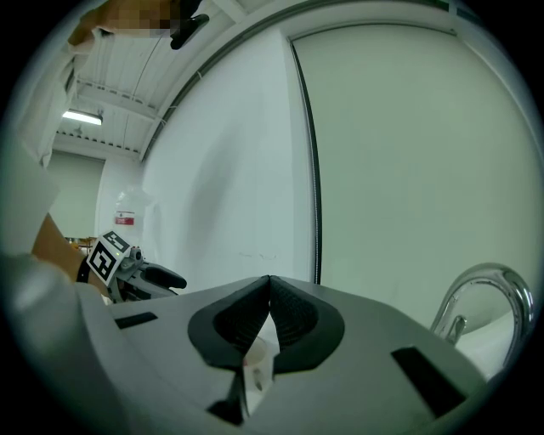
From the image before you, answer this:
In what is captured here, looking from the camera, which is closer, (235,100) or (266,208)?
(266,208)

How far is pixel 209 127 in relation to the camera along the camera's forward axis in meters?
0.499

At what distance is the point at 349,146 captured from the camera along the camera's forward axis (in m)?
0.346

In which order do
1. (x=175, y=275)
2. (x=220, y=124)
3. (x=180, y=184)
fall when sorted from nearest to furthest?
(x=175, y=275), (x=220, y=124), (x=180, y=184)

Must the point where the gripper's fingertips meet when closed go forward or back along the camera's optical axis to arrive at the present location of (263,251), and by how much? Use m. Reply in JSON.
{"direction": "forward", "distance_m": 0.175}

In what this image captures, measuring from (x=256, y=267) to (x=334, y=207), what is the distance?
0.272m

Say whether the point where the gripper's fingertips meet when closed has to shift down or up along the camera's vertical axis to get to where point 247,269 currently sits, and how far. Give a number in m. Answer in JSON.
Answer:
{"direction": "down", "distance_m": 0.081}

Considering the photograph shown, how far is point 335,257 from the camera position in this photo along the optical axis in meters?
0.340

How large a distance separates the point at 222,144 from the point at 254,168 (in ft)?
0.713

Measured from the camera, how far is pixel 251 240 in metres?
0.302

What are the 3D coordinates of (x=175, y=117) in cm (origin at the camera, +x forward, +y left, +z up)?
(105.9, 112.5, 114.1)

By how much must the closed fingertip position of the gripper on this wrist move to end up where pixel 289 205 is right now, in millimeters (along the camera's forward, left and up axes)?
(154, -42, 74)

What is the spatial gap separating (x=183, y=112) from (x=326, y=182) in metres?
1.475

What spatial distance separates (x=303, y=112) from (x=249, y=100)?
8.08 inches

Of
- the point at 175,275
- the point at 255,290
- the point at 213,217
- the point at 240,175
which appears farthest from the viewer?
the point at 213,217

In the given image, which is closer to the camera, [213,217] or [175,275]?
[175,275]

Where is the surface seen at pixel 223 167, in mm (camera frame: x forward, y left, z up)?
(388, 157, 156)

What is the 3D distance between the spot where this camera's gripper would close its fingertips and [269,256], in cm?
16.9

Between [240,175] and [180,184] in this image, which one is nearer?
[240,175]

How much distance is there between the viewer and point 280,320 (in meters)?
0.082

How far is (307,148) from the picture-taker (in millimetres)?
398

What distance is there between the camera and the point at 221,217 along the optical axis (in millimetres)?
369

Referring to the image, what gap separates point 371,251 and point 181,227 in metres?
0.737

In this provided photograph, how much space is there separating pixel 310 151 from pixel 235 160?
0.257 metres

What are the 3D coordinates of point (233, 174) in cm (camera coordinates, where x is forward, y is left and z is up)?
(35.9, 11.5, 12.1)

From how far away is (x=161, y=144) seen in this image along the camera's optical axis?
1186 mm

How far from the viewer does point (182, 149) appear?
0.664 meters
